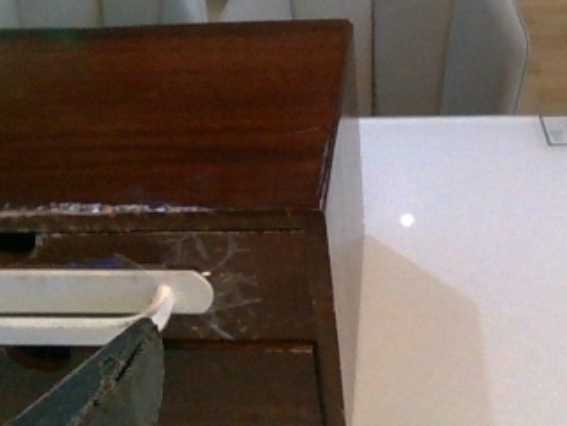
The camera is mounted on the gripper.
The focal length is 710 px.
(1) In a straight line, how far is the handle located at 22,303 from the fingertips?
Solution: About 13.9 inches straight-line.
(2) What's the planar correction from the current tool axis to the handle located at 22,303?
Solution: It's 8.3 inches to the left and 7.0 inches down in the gripper's frame.
